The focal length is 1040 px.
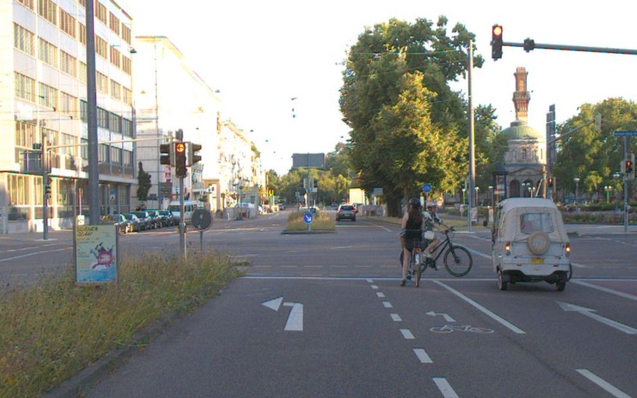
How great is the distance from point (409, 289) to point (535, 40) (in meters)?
9.86

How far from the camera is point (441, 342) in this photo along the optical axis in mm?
12070

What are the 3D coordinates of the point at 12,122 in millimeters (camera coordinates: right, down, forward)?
(-21106, -4999, 72015)

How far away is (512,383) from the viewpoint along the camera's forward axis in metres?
9.18

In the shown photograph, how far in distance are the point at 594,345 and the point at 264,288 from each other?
29.2 ft

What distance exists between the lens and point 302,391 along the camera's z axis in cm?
873

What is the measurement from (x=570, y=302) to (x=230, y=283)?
21.7 ft

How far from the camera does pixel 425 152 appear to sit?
7573cm

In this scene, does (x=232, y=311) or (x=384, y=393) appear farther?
(x=232, y=311)

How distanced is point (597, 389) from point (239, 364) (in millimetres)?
3396

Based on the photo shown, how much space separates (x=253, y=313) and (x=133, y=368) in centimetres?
525

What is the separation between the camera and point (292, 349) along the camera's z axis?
11369 mm

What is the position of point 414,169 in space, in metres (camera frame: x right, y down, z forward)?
(7.37, -2.11, 79.69)

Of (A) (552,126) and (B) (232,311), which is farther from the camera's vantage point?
(A) (552,126)

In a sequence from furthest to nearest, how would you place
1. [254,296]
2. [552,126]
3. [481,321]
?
[552,126] > [254,296] > [481,321]

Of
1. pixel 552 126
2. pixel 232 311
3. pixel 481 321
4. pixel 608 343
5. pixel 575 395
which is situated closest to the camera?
pixel 575 395

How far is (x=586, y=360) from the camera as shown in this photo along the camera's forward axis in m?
10.7

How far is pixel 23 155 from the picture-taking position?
2567 inches

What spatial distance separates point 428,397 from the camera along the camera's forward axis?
8.52 meters

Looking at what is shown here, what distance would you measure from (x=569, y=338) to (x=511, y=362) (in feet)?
7.83

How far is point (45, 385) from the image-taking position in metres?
8.01

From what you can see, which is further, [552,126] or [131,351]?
[552,126]

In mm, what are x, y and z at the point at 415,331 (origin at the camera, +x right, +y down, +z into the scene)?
(1229, 1598, 13184)
